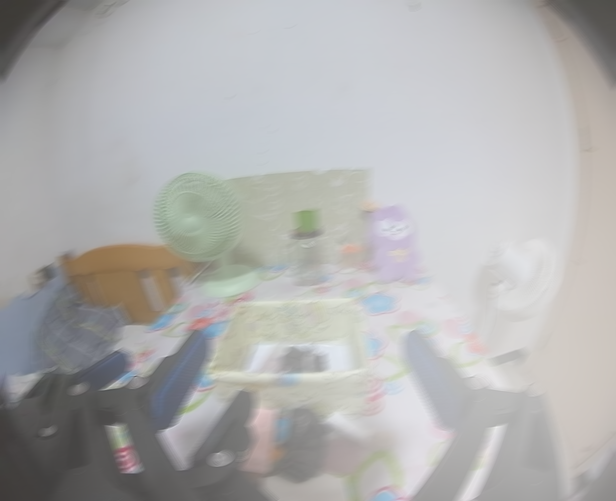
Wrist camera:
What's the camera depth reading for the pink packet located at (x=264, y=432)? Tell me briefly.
Depth: 22.7cm.
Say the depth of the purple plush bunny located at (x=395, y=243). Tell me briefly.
57.7cm or so.
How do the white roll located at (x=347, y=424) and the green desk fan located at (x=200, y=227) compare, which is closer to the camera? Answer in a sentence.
I'd say the white roll.
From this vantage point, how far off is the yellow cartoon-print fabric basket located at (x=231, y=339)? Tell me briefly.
Somewhere near 31.8cm.
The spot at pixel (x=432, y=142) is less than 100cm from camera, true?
yes
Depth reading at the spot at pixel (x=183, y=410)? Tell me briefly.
Approximately 27.4cm.
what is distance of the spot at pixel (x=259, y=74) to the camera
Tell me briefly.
Somewhere near 51.1cm.
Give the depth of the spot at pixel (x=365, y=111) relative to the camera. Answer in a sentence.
I'd estimate 54.8cm.
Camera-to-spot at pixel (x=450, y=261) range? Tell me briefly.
About 71.2cm from the camera.
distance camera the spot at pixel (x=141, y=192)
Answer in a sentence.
The depth is 66.1cm.
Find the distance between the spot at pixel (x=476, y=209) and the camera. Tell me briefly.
Depth: 63.3cm.
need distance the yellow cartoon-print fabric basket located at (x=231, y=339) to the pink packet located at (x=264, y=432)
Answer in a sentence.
I'd say 14.1cm.
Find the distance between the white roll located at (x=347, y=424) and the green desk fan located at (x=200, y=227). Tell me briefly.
Straight line: 45.3cm.
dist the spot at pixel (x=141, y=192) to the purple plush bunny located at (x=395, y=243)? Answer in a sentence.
They're about 83.8cm apart.
